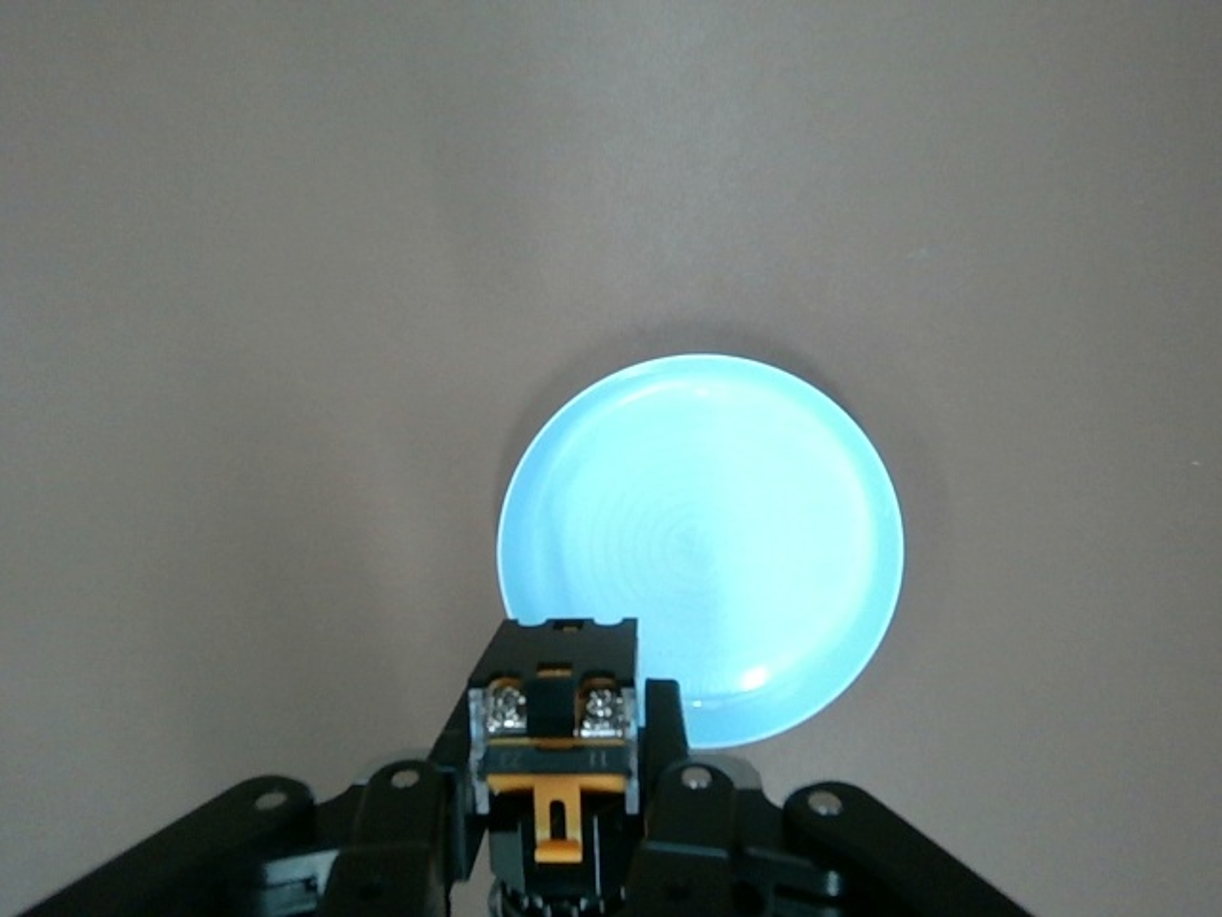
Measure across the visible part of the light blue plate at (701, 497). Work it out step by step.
Actual span ≈ 18.3 cm
Opposite edges: (551, 423), (873, 651)
Span in pixels = √((873 − 551)² + (651 − 423)²) = 395 px
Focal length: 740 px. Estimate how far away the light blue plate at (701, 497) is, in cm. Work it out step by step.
Distance from the camera = focal length × actual span ÷ span in pixels = 740 × 18.3 ÷ 395 = 34.3 cm
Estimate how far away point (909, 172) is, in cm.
33.0
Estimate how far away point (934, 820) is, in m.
0.373
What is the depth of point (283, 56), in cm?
33.0
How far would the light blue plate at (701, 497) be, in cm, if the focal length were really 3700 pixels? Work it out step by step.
Distance from the camera = focal length × actual span ÷ span in pixels = 3700 × 18.3 ÷ 395 = 171.4 cm
